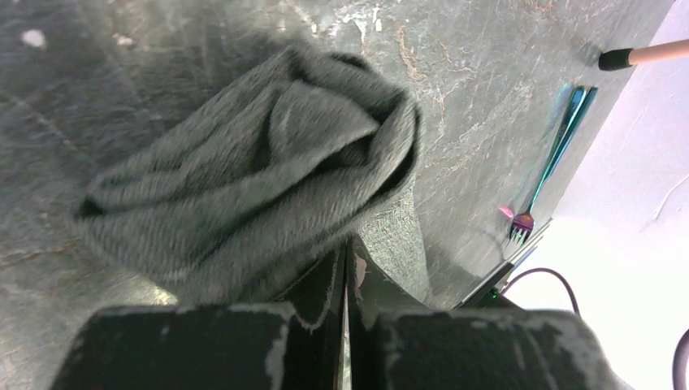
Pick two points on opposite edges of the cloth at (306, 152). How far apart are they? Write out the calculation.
True span ≈ 9.4 cm
Edges: (136, 270), (401, 88)
Apparent span = sqrt((401 - 136)^2 + (270 - 88)^2) = 321 px
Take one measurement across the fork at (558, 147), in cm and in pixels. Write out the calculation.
True span ≈ 19.5 cm
Edges: (515, 240), (586, 88)
Apparent span = sqrt((586 - 515)^2 + (240 - 88)^2) = 168 px
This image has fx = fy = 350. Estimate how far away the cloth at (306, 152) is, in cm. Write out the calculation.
Distance = focal length * true span / apparent span = 350 * 9.4 / 321 = 10.2 cm
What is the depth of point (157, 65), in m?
0.076
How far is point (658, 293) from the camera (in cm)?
61.3
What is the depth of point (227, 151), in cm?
9.7
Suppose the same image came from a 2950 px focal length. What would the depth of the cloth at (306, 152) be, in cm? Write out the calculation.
Distance = focal length * true span / apparent span = 2950 * 9.4 / 321 = 86.4 cm
